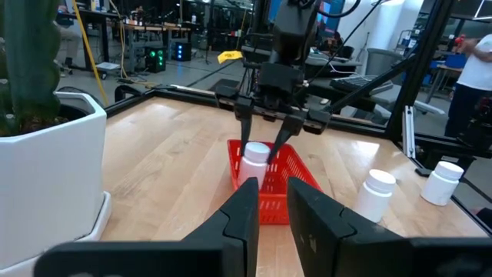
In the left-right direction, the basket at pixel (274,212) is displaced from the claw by 0.023 m right.
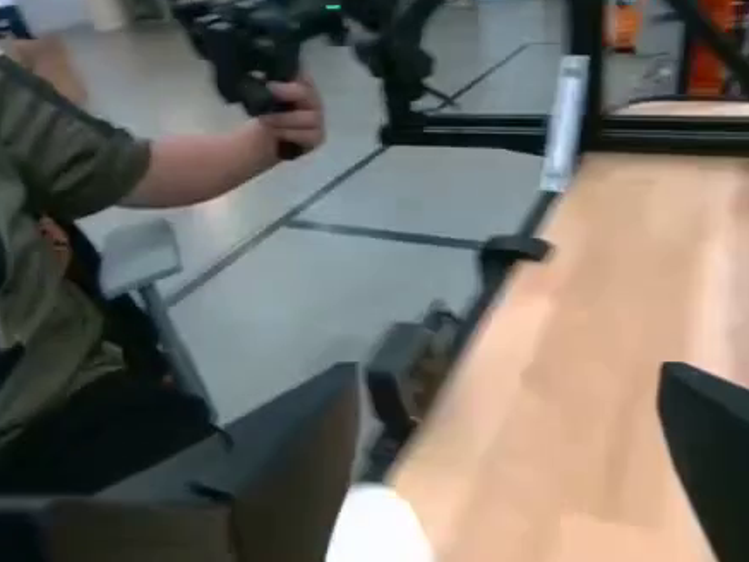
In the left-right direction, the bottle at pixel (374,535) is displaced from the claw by 0.039 m left.
